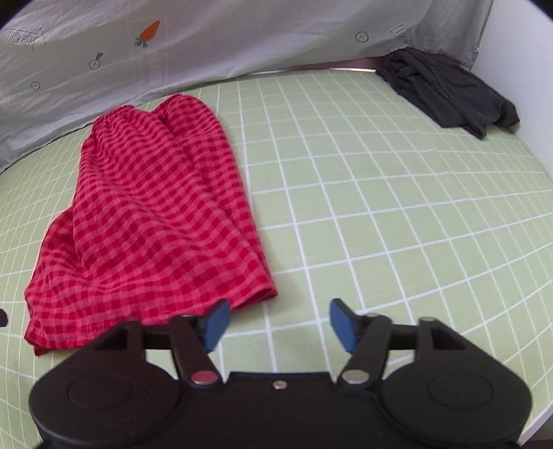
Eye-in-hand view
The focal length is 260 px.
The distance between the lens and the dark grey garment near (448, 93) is 362 mm.
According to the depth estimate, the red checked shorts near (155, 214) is 233 mm from the camera.
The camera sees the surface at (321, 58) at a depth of 447 mm.
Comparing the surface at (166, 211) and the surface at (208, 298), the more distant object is the surface at (166, 211).
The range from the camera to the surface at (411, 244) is 229 mm.
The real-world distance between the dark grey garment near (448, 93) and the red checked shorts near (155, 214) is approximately 531 mm.
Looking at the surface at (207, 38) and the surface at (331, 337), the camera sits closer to the surface at (331, 337).
